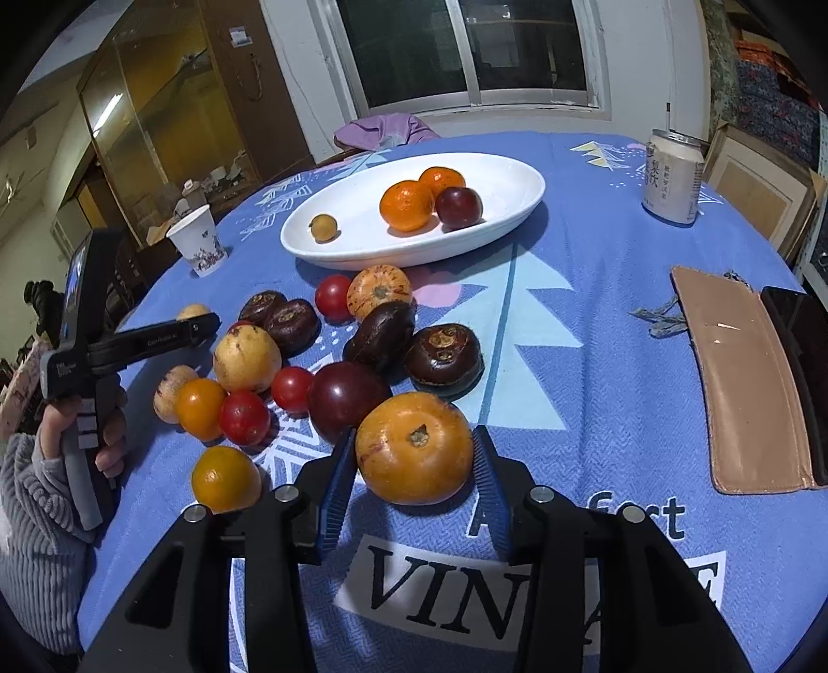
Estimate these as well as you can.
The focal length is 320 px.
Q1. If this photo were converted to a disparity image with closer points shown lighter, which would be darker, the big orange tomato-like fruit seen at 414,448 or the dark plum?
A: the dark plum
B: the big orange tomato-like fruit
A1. A: the dark plum

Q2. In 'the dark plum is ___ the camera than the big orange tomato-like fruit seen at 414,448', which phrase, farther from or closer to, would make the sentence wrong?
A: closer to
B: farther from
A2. A: closer to

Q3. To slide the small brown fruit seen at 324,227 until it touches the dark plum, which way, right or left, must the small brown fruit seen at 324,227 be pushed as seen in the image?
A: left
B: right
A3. B: right

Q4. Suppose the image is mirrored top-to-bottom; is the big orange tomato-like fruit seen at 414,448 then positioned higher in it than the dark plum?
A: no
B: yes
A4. B: yes

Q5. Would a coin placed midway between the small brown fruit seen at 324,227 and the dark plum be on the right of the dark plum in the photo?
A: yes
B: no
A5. B: no

